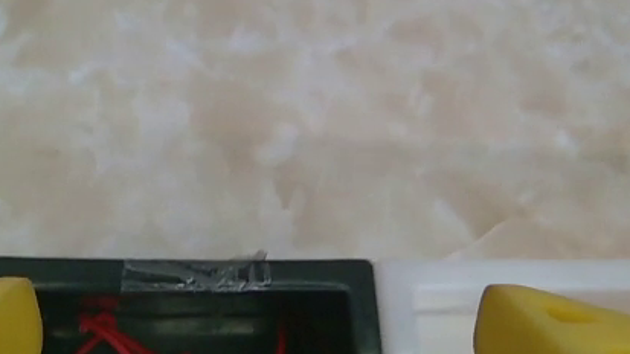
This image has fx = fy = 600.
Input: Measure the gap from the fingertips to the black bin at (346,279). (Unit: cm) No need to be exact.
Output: around 10 cm
